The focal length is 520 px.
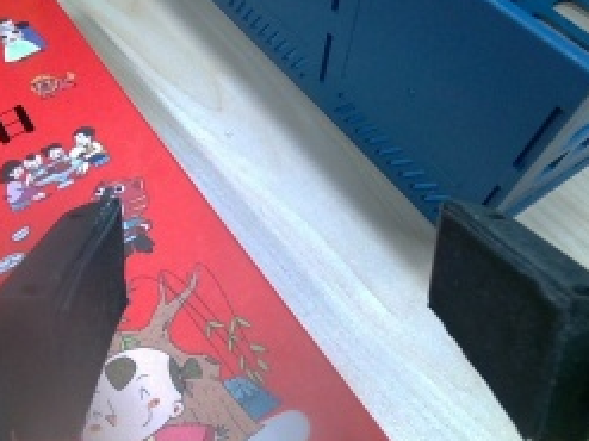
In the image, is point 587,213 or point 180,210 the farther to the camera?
point 587,213

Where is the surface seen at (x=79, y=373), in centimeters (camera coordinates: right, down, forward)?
(-3.2, 2.3, 7.5)

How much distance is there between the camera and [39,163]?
0.165 m

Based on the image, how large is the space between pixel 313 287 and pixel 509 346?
107mm

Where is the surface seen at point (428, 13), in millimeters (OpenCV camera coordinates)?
(39, -61, 156)

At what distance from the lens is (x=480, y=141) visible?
0.545ft

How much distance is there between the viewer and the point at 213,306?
146 millimetres

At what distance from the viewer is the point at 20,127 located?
0.565ft

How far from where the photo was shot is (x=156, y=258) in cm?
15.1

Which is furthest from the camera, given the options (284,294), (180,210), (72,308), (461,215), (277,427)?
(284,294)

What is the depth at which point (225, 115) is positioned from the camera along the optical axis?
22.1 centimetres

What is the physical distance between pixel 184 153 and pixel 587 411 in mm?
167

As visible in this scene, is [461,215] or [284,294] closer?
[461,215]

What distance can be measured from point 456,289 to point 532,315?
0.064 ft

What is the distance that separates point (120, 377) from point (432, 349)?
102mm

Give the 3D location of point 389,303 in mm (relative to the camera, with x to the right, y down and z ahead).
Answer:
(32, 29, 186)

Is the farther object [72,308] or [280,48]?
[280,48]

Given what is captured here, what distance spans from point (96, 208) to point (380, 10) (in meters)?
0.122

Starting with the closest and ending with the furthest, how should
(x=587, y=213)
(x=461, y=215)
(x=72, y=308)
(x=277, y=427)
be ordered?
1. (x=72, y=308)
2. (x=461, y=215)
3. (x=277, y=427)
4. (x=587, y=213)

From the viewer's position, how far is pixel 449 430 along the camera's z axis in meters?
0.167

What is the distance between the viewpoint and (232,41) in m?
0.245

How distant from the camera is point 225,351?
5.51 inches

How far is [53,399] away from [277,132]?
166 millimetres
